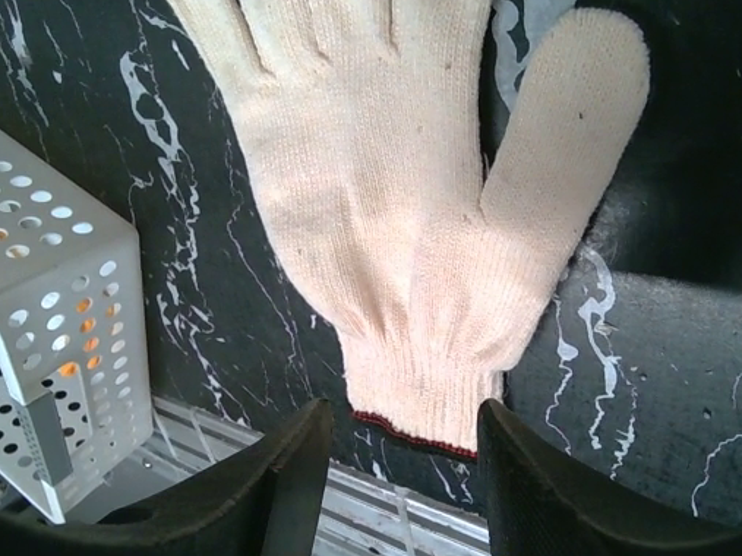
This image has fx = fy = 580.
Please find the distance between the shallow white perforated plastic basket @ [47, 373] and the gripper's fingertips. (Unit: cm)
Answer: 21.7 centimeters.
